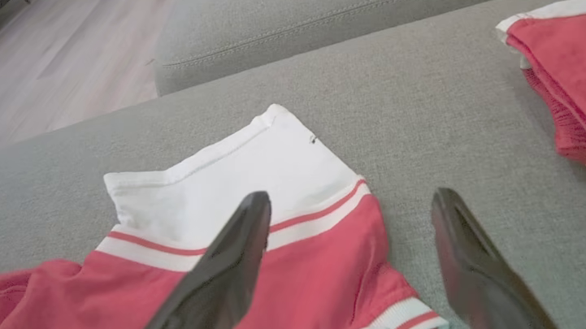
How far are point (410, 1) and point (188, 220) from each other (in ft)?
1.203

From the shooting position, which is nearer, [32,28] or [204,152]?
[204,152]

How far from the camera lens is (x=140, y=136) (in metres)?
0.342

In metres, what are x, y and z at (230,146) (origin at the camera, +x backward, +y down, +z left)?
(-0.281, -0.012, 0.042)

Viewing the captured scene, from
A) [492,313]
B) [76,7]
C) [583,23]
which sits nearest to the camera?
[492,313]

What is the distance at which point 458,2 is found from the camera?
448mm

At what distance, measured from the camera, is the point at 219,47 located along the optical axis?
0.523 metres

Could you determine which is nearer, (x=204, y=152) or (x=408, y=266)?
(x=408, y=266)

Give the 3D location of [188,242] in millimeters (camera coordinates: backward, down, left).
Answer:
(-229, 43, 57)

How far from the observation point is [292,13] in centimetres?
49.9

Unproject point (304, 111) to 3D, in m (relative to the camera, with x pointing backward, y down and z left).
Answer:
(-0.285, -0.037, -0.008)

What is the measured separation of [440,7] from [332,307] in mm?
408

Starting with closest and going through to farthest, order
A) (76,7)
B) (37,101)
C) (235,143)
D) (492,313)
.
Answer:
(492,313)
(235,143)
(37,101)
(76,7)

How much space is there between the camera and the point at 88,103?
1.385m

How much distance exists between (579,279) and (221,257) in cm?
14.8

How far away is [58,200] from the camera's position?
31.9 cm

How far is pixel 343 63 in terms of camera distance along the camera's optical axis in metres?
0.321

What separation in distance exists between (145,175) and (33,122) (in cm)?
141.0

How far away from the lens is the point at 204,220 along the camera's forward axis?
23.8cm

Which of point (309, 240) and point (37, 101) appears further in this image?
point (37, 101)

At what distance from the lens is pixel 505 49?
0.260m

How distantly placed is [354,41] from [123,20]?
1740 millimetres
